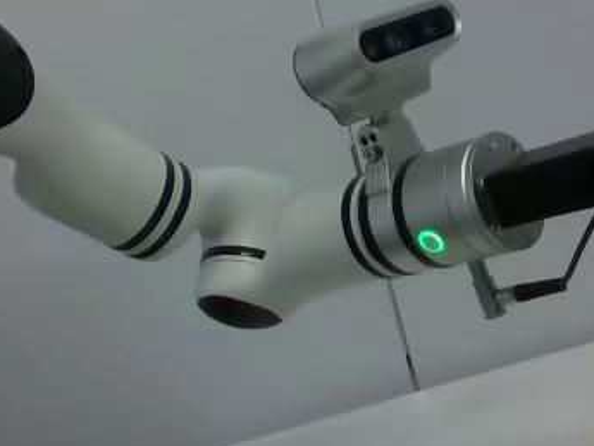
Along the camera's viewing axis, the spot at pixel <293, 331> is 86 cm out.
Taking depth into account, the spot at pixel <31, 18> and the spot at pixel <338, 321> are 35 cm apart.
From where the picture was taken, the spot at pixel <257, 114> is about 84 cm away.
The spot at pixel <405, 372> is at a depth of 88 cm.
The distance from the camera to the spot at pixel <133, 50> comes out to 83 cm.
